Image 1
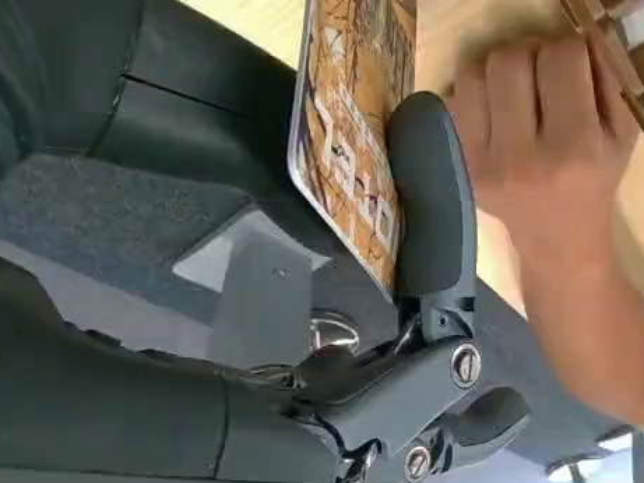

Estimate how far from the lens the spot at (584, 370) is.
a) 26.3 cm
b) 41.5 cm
b
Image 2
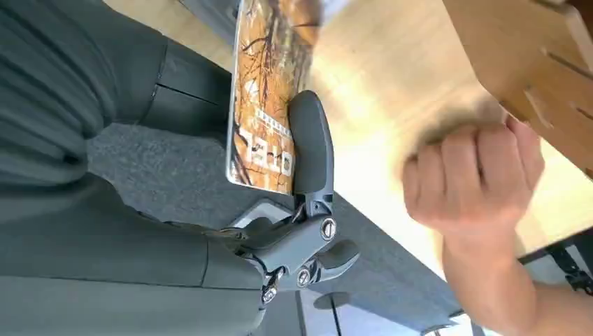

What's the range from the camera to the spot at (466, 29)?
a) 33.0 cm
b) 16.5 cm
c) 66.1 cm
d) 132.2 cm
b
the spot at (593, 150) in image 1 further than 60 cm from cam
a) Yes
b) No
b
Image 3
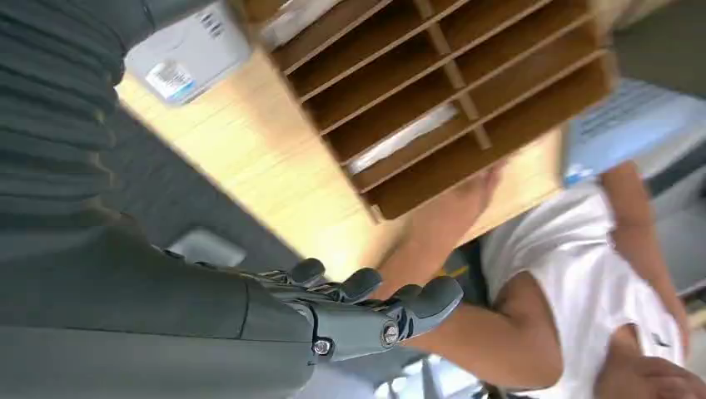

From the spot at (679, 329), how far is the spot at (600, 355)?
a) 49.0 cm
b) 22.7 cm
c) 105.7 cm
b
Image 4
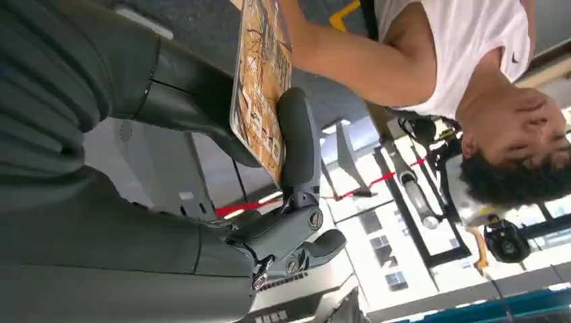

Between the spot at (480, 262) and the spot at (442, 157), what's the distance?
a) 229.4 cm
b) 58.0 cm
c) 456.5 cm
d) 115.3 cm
b
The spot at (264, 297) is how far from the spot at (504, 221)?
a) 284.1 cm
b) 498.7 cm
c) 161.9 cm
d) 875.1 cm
b
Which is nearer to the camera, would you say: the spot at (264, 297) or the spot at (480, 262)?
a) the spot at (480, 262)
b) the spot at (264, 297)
a
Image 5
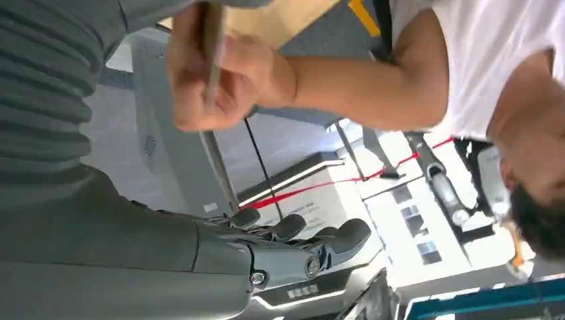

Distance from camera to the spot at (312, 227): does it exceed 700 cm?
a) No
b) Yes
a
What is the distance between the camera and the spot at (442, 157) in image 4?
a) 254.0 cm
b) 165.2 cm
b
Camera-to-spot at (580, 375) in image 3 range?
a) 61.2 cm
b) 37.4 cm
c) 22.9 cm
a
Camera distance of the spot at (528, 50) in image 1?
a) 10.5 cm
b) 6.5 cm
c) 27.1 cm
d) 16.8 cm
c
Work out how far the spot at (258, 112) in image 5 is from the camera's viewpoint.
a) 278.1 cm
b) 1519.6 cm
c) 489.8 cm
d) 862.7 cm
a
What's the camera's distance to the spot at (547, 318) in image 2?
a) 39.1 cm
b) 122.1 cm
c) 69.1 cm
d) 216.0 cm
a
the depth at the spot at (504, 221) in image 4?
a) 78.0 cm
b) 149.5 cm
b
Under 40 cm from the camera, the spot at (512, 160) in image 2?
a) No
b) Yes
b
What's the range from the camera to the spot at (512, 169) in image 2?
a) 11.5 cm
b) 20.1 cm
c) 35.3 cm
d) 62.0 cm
b
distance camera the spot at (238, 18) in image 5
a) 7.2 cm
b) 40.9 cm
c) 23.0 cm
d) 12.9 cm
b
